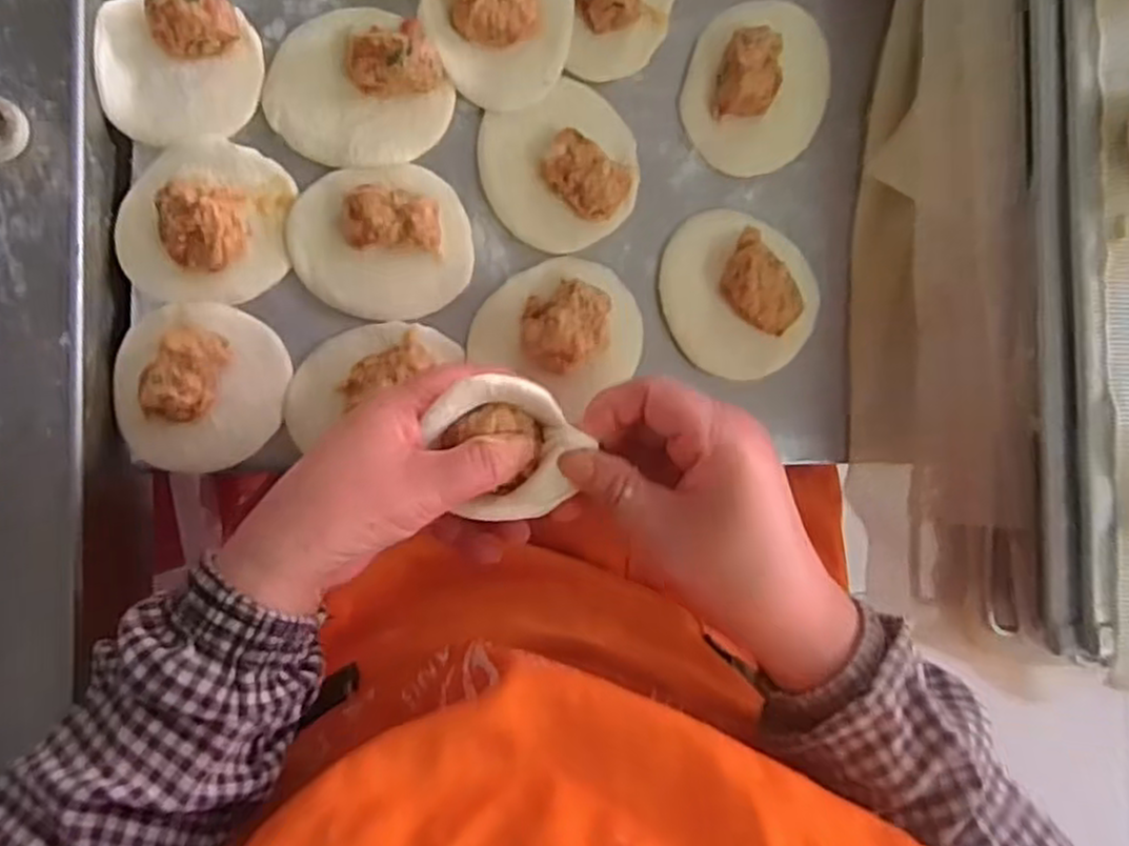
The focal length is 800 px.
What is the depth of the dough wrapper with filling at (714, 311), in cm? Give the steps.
Edges: (736, 211), (736, 381)
True span ≈ 9.4 cm
Span in pixels = 381 - 211 = 170 px
Depth = focal length × true span / span in pixels = 800 × 9.4 / 170 = 44.2 cm
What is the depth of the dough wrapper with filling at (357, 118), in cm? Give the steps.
Edges: (262, 91), (455, 91)
True span ≈ 10.2 cm
Span in pixels = 455 - 262 = 193 px
Depth = focal length × true span / span in pixels = 800 × 10.2 / 193 = 42.3 cm
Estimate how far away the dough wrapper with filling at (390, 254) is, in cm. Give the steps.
Edges: (285, 241), (473, 241)
True span ≈ 9.9 cm
Span in pixels = 473 - 285 = 188 px
Depth = focal length × true span / span in pixels = 800 × 9.9 / 188 = 42.1 cm
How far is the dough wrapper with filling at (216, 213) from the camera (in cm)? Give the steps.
Edges: (115, 222), (286, 222)
True span ≈ 8.9 cm
Span in pixels = 286 - 115 = 171 px
Depth = focal length × true span / span in pixels = 800 × 8.9 / 171 = 41.6 cm
